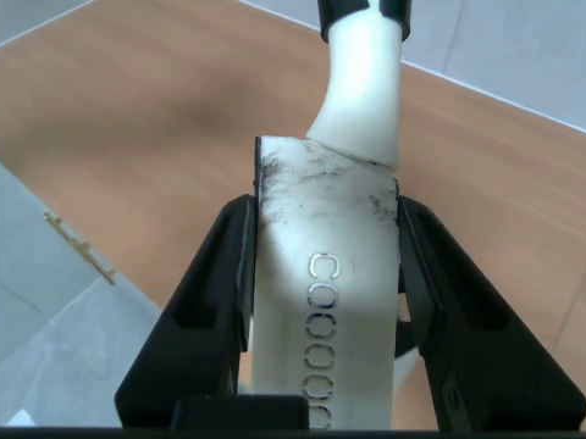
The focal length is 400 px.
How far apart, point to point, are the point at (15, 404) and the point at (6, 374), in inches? 4.2 inches
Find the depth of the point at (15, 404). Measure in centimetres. 122.6 centimetres
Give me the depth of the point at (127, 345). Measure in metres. 1.305 metres
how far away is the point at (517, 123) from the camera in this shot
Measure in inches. 24.9 inches
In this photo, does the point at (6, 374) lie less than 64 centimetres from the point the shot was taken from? No
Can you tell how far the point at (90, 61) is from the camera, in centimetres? 83.1 centimetres
